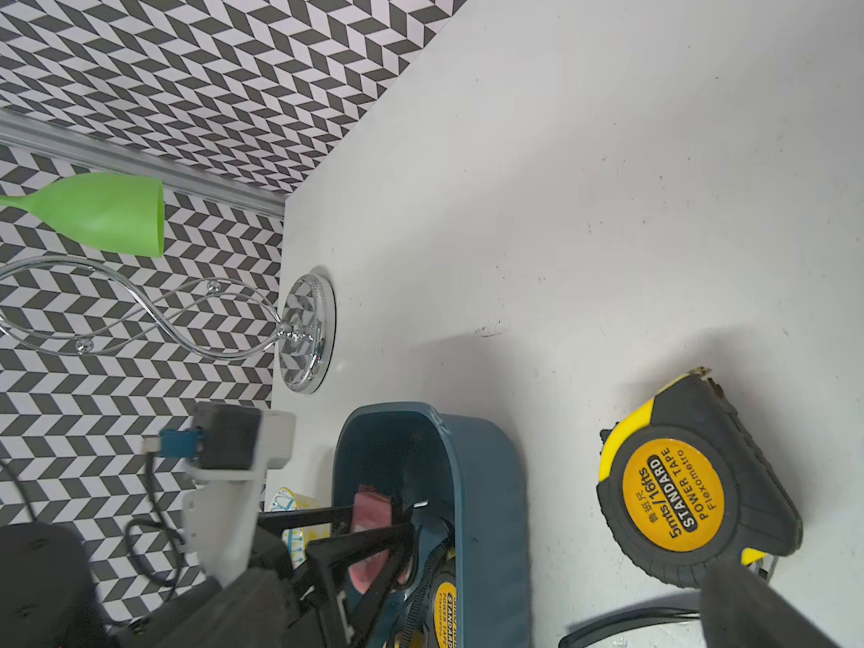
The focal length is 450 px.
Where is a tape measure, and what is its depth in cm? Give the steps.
Pixel: (694, 503)
Edge pixels: (616, 538), (759, 450)
Apparent size = sqrt((759 - 616)^2 + (538 - 450)^2) = 168 px
Real size ≈ 6.6 cm
Depth = focal length * real size / apparent size = 450 * 6.6 / 168 = 17.7 cm
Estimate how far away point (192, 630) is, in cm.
7.4
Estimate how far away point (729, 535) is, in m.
0.167
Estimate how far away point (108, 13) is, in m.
0.429
